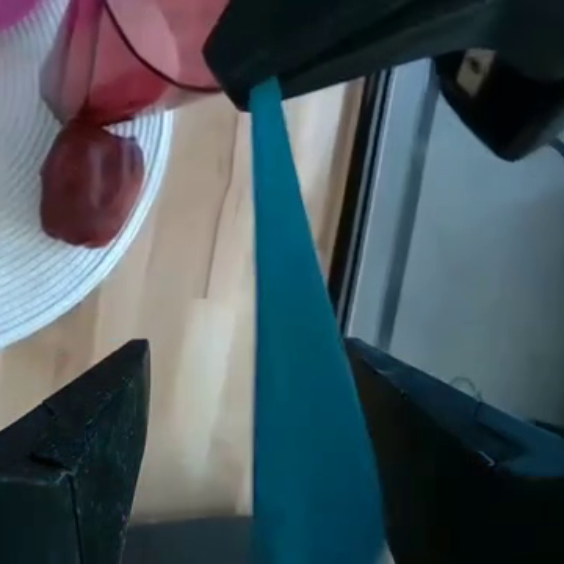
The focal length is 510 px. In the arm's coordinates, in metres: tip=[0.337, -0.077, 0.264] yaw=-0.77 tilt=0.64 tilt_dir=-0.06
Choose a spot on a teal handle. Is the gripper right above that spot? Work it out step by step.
Teal handle: at (315, 503)
Where the gripper would land: (31, 322)
Offset right in the picture ≈ -0.011 m (measured in the arm's xy plane; from this camera angle, the point appears right of the landing spot)
Offset up in the picture ≈ -0.016 m
Picture right, in the arm's axes = (cos(yaw), sin(yaw)) = (cos(-0.77), sin(-0.77)) = (0.718, -0.696)
Picture up, in the arm's axes = (-sin(yaw), cos(yaw)) = (0.696, 0.718)
Move = offset right * picture right + offset up * picture up = -0.011 * (0.718, -0.696) + (-0.016) * (0.696, 0.718) = (-0.019, -0.004) m
Goal = tip + move = (0.337, -0.077) + (-0.019, -0.004) = (0.318, -0.081) m
Distance to move = sqrt((-0.019)^2 + (-0.004)^2) = 0.019 m
Lined up (within 0.02 m)? 0.019 < 0.02, so yes
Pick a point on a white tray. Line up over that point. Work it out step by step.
White tray: at (38, 274)
Where the gripper would land: (31, 322)
Offset right in the picture ≈ 0.004 m
Offset up in the picture ≈ 0.032 m
Picture right, in the arm's axes = (cos(yaw), sin(yaw)) = (cos(-0.77), sin(-0.77)) = (0.718, -0.696)
Picture up, in the arm's axes = (-sin(yaw), cos(yaw)) = (0.696, 0.718)
Move = offset right * picture right + offset up * picture up = 0.004 * (0.718, -0.696) + 0.032 * (0.696, 0.718) = (0.025, 0.020) m
Goal = tip + move = (0.337, -0.077) + (0.025, 0.020) = (0.362, -0.057) m
Distance to move = sqrt(0.025^2 + 0.020^2) = 0.032 m
Lined up to begin with (within 0.02 m)? 0.032 >= 0.02, so no
